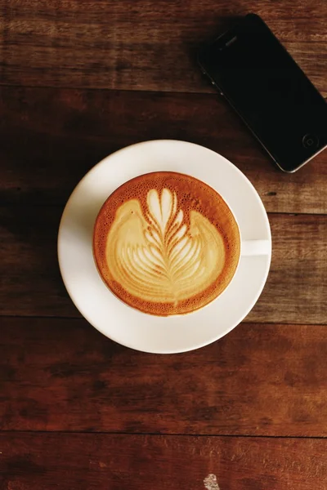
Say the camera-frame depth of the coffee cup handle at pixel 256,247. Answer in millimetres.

595 millimetres

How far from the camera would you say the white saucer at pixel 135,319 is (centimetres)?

59.4 centimetres

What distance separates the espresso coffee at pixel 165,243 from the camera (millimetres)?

563 millimetres

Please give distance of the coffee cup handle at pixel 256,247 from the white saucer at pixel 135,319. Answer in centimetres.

10.5 centimetres

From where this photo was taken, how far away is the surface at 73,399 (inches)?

24.7 inches

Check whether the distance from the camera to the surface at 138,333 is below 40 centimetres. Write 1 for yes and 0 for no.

0

